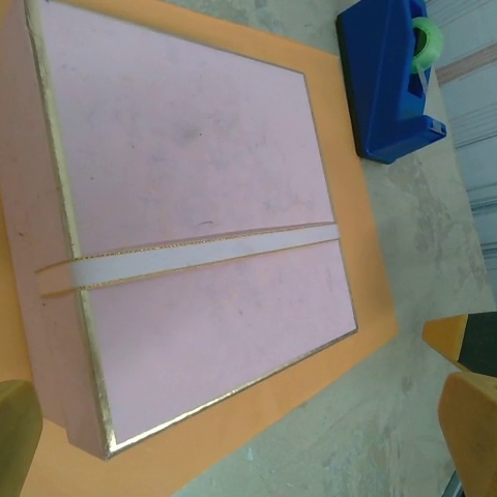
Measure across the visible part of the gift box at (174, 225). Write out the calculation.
Physical span ≈ 14.6 cm
Edges: (141, 25), (205, 409)
Span in pixels = √((205 - 141)² + (409 - 25)²) = 389 px
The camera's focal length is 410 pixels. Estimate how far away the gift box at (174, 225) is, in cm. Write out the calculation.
Distance from the camera = focal length × physical span / span in pixels = 410 × 14.6 / 389 = 15.4 cm
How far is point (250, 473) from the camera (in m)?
0.242
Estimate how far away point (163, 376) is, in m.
0.137
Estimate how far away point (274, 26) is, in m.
0.334
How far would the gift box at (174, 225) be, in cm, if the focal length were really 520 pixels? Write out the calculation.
Distance from the camera = focal length × physical span / span in pixels = 520 × 14.6 / 389 = 19.5 cm
